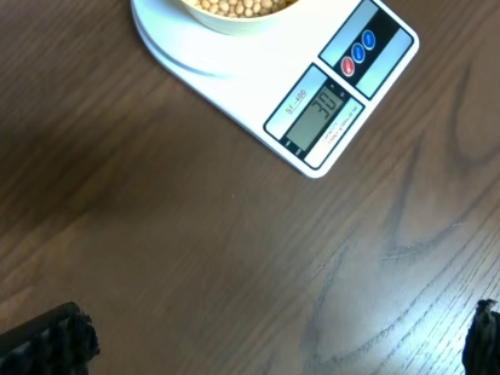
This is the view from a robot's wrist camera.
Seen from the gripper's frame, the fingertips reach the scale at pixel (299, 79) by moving 1.3 centimeters right, 1.7 centimeters up and 24.5 centimeters forward.
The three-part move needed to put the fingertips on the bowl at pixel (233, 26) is 3.3 centimeters left, 5.8 centimeters up and 21.1 centimeters forward.
